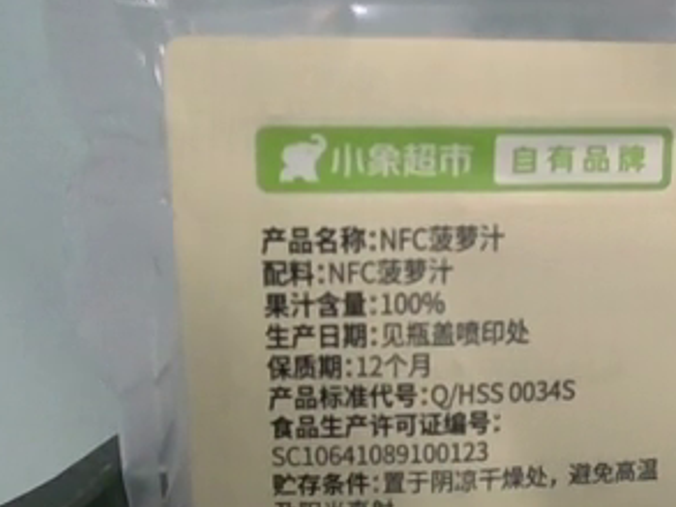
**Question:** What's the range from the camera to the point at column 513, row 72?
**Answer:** 8.1 centimeters

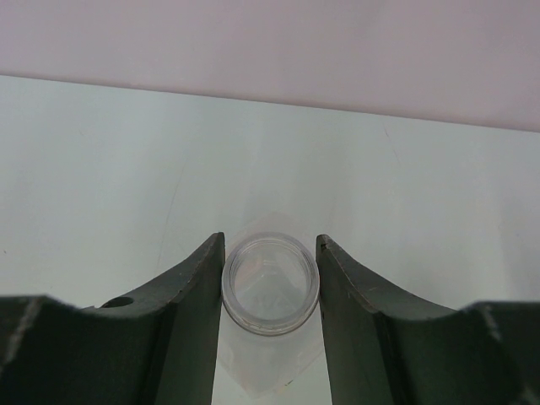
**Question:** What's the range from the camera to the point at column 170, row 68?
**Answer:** 40.7 centimeters

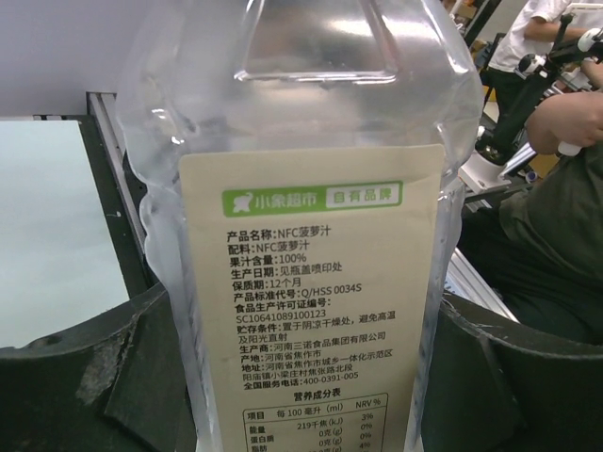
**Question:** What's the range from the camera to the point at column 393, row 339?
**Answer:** 9.2 centimeters

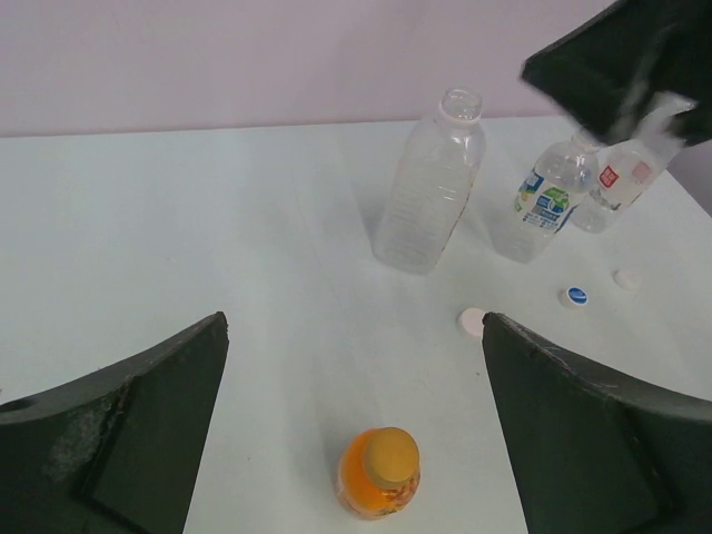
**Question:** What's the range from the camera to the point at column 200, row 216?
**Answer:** 56.0 centimeters

